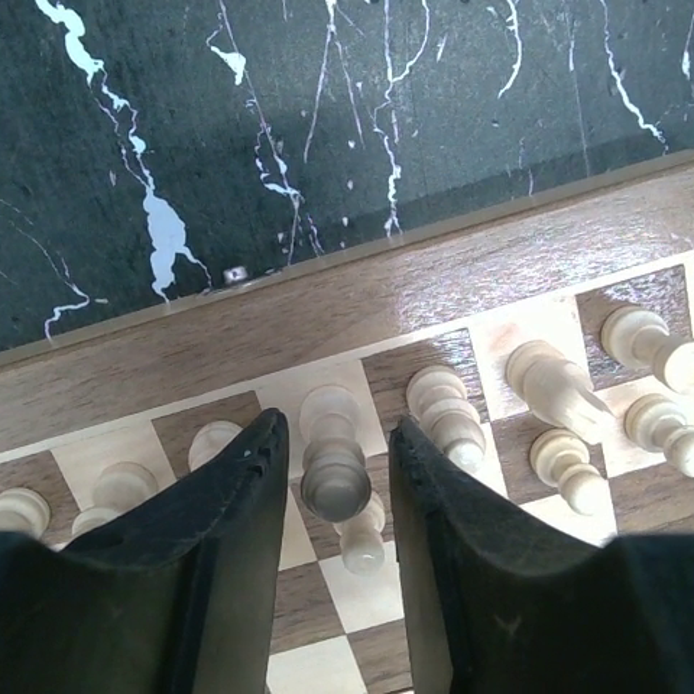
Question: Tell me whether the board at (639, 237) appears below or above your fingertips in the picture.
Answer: above

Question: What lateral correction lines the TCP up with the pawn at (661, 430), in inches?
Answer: right: 3.5 in

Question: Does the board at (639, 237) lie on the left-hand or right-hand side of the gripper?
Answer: right

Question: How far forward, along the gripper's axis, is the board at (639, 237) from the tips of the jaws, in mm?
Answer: 48 mm

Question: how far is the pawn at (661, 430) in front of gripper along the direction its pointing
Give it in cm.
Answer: 1.0 cm

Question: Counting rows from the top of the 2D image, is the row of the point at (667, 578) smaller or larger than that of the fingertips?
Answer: larger

